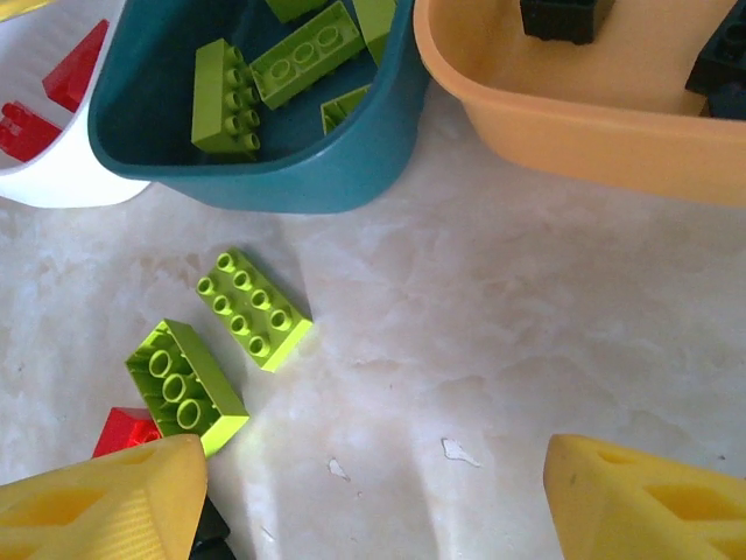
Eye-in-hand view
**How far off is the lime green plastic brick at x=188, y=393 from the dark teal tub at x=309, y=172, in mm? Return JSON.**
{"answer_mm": 119}

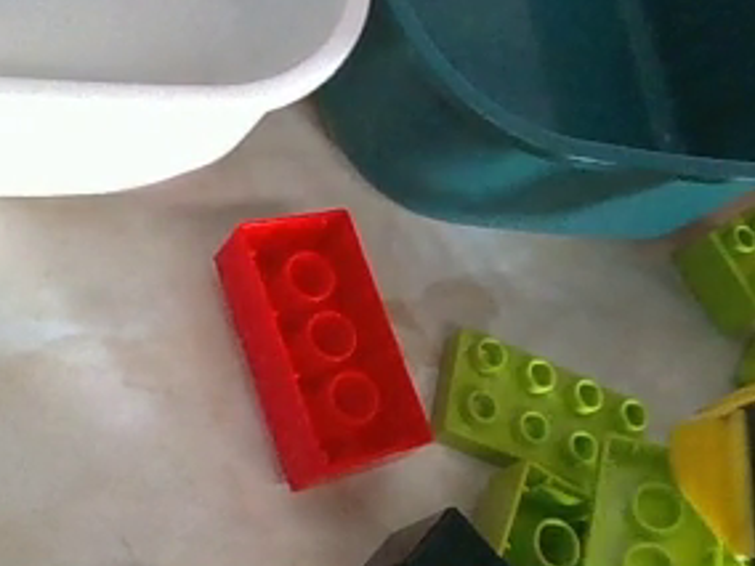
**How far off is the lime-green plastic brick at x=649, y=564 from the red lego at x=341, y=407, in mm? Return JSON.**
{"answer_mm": 82}

